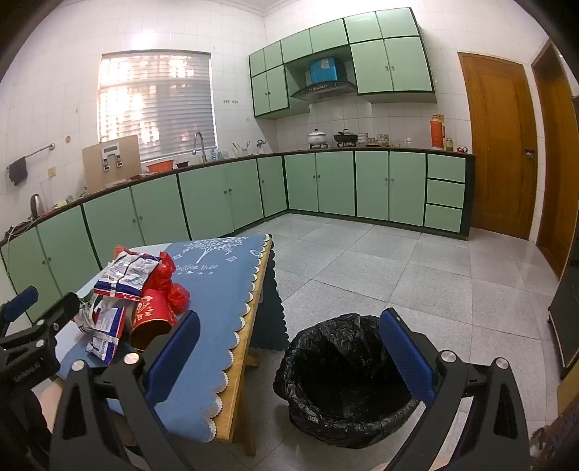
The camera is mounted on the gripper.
- Of the surface at column 306, row 199 and the surface at column 234, row 169, which sits deeper in the scene?
- the surface at column 306, row 199
- Can you tell if the surface at column 433, row 216 is more than 3 m away from the camera?
- no
- Given 2 m, is the surface at column 403, row 275 nearer the camera than that?
- yes
